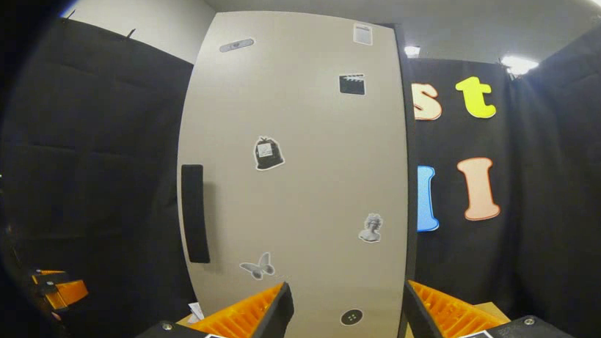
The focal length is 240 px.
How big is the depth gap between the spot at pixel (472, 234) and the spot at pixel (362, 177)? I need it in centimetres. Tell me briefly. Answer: It's 38.0 centimeters deeper.
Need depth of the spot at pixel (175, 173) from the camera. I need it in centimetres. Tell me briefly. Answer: The camera is 91.5 centimeters from the spot at pixel (175, 173).
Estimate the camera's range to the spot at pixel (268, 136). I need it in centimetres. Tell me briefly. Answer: Its depth is about 32.9 centimeters.
